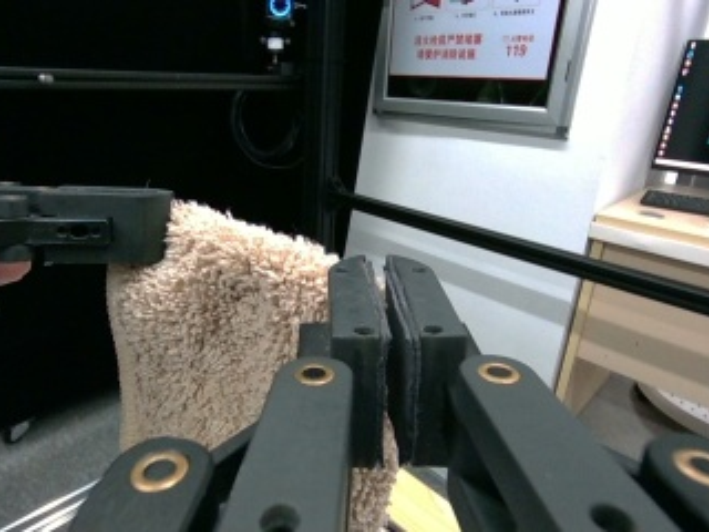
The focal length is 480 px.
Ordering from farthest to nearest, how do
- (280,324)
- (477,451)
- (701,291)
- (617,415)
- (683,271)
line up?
(617,415) > (683,271) > (701,291) > (280,324) > (477,451)

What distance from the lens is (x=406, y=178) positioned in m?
1.576

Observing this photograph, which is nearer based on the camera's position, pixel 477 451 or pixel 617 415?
pixel 477 451

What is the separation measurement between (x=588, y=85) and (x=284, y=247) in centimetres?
123.6

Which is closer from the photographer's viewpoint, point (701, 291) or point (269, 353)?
point (269, 353)

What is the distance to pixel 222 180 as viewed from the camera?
1.444 m

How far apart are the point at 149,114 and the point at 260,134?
0.344 m

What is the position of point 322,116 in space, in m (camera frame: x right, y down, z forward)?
(-0.089, -0.408, 1.311)

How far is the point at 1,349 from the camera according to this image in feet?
4.151

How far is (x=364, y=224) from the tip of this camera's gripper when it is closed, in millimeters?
1684

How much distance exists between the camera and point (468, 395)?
0.066 m

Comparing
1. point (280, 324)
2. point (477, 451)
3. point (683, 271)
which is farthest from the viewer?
point (683, 271)

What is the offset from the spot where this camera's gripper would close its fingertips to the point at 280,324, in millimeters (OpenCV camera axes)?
(-29, 13, 48)

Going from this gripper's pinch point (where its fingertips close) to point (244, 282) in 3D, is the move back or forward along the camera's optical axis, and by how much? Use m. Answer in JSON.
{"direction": "forward", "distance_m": 0.047}

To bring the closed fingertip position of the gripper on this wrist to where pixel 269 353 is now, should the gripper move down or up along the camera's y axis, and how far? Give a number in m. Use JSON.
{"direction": "down", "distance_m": 0.024}

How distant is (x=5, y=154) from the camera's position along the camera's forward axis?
102.2 cm

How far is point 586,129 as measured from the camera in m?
1.193

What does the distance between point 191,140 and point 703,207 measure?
1370mm

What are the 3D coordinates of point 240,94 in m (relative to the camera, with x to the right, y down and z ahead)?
(-0.327, -0.490, 1.358)

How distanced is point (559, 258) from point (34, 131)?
3.878 feet

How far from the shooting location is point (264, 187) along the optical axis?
1563 mm

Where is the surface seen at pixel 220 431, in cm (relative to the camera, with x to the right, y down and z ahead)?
(-5.0, 6.1, 17.5)

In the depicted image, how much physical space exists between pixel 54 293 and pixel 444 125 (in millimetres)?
1230

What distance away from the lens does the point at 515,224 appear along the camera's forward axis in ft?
4.496

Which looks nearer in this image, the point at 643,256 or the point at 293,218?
the point at 643,256

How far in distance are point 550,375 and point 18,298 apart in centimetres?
151.1

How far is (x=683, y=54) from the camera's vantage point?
54.46 inches
